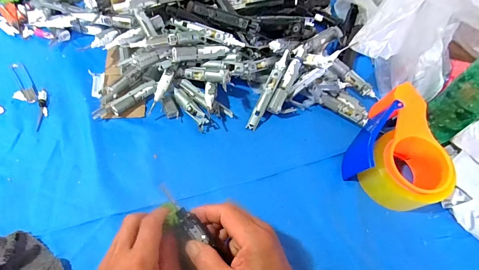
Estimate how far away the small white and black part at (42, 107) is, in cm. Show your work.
Opposite edges: (39, 90), (38, 130)
Physical size ≈ 6.1 cm
Apparent size = √((39 - 38)² + (130 - 90)²) = 40 px
Focal length ≈ 270 px
Depth = focal length × physical size / apparent size = 270 × 6.1 / 40 = 41.2 cm
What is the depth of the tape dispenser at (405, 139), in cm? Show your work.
Opposite edges: (390, 91), (440, 202)
Physical size ≈ 16.7 cm
Apparent size = √((440 - 390)² + (202 - 91)²) = 122 px
Depth = focal length × physical size / apparent size = 270 × 16.7 / 122 = 37.0 cm
